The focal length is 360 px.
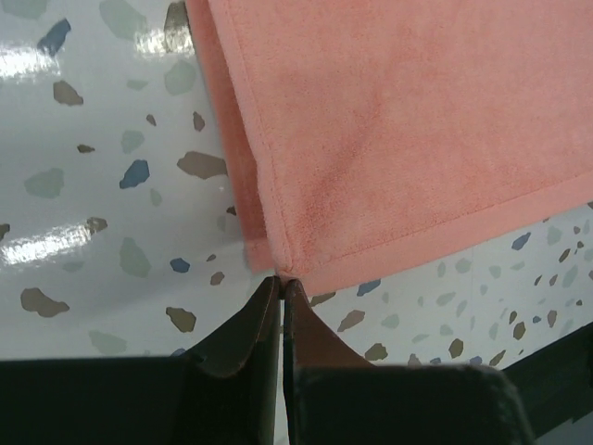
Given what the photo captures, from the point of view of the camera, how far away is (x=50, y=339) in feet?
0.554

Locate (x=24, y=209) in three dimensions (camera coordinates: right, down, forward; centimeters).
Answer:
(-11.6, -0.6, 14.9)

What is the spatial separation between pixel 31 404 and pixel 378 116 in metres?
0.176

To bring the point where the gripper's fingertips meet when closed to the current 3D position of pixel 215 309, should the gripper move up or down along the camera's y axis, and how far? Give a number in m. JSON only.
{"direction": "down", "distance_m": 0.021}

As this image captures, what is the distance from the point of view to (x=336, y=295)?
0.735 feet

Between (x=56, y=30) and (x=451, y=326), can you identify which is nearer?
(x=56, y=30)

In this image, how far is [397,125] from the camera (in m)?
0.185

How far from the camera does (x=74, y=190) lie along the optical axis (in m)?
0.154

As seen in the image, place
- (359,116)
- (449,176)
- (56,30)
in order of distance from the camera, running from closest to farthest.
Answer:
1. (56,30)
2. (359,116)
3. (449,176)

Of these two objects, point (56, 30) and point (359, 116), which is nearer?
point (56, 30)

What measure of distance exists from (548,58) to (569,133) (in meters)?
0.047

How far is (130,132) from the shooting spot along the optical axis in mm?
155

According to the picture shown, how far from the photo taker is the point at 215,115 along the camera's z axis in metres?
0.166

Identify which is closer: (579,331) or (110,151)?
(110,151)

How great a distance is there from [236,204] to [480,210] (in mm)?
140

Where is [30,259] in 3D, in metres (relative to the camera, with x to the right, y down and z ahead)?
(-0.119, 0.015, 0.156)

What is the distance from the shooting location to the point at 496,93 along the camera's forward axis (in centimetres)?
20.6

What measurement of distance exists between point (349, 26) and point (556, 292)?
29.2 cm

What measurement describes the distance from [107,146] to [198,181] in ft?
0.135

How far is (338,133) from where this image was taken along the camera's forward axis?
0.172 meters

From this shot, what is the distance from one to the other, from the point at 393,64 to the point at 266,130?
76 millimetres

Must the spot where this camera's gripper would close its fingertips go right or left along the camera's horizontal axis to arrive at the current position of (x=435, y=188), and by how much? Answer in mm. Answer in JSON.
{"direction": "right", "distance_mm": 81}

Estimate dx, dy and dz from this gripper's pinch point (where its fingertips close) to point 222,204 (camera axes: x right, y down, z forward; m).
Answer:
(-0.032, -0.035, 0.032)

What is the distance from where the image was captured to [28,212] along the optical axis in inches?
5.91

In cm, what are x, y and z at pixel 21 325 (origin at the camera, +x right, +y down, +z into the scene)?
(-12.8, 4.6, 16.2)

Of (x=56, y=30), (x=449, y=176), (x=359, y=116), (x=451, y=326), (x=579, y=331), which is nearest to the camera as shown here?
(x=56, y=30)

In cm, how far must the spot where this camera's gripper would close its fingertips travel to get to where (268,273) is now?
5.5
